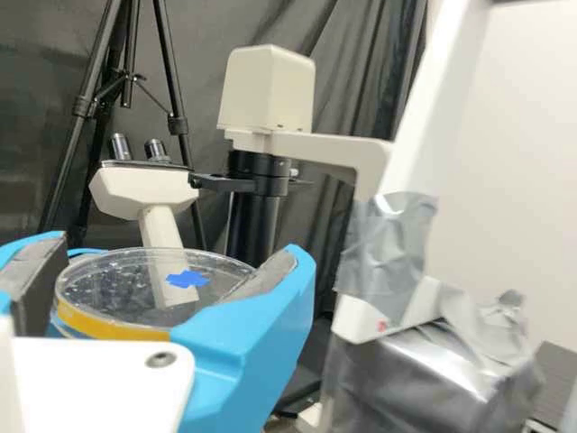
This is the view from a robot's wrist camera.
Tell me how far into the scene the microscope at pixel 144,193 sits, measured from the camera. Round it. Spell it out.
fifty centimetres
What depth would a depth sensor at the camera report for the spot at pixel 358,309? Round it. Spell it out.
twenty-three centimetres
How far off is the spot at pixel 295,92 from whoever took this picture? Round it. Spell it out.
thirty-three centimetres
The microscope at pixel 144,193 to the spot at pixel 295,92, how far? Round it. Spell it out.
twenty-seven centimetres
How far is it from the spot at pixel 75,34 over to the spot at pixel 358,309? Round it. Spell it out.
seventy-three centimetres
For the log: distance between the spot at pixel 254,161 and the spot at pixel 427,375? Round it. Spell it out.
twenty-one centimetres
